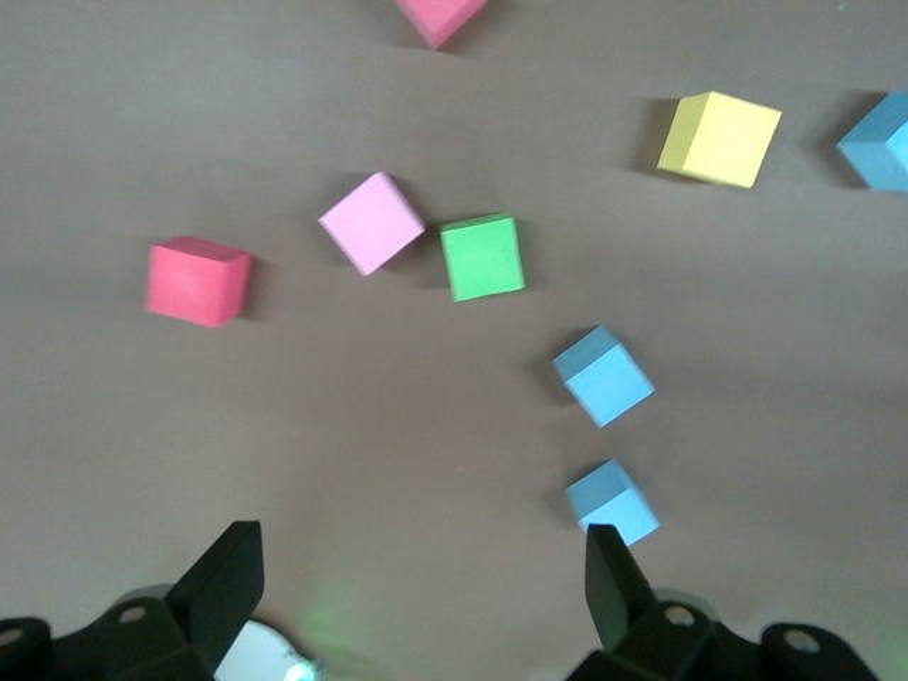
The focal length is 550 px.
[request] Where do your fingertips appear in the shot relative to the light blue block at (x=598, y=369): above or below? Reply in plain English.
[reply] The fingertips appear below the light blue block at (x=598, y=369) in the shot.
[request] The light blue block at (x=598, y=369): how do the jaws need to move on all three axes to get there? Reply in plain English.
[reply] From the current fingertip position, the light blue block at (x=598, y=369) is reached by moving 137 millimeters to the right, 11 millimeters up and 341 millimeters forward.
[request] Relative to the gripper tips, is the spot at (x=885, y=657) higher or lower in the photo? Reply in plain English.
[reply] The spot at (x=885, y=657) is lower in the photo.
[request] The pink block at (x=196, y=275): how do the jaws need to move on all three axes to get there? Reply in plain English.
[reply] From the current fingertip position, the pink block at (x=196, y=275) is reached by moving 214 millimeters to the left, 95 millimeters up and 313 millimeters forward.
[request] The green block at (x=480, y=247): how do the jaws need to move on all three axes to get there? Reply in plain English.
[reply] From the current fingertip position, the green block at (x=480, y=247) is reached by moving 28 millimeters to the right, 119 millimeters up and 312 millimeters forward.
